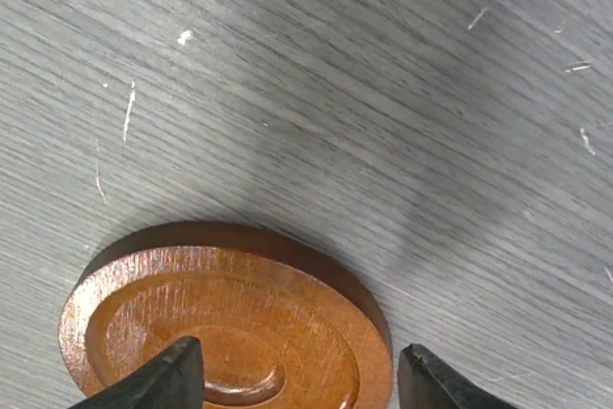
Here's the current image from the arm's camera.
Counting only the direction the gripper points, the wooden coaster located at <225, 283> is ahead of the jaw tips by 22 mm.
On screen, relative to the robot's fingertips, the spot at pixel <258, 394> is lower.
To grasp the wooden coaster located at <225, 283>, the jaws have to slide left.
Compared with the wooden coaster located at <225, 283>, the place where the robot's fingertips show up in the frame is lower.
